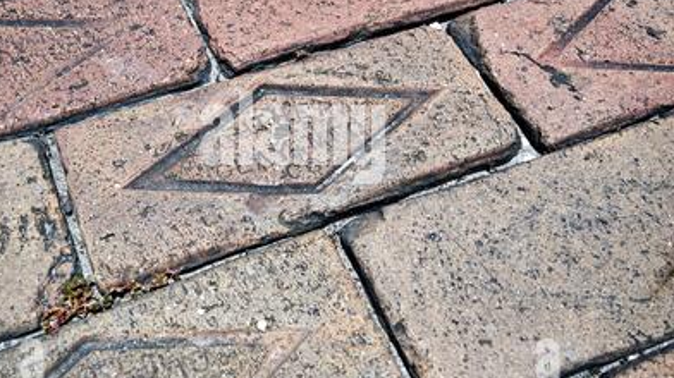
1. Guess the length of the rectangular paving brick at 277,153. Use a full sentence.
Measured along its longest side, the rectangular paving brick at 277,153 is about 20.4 cm.
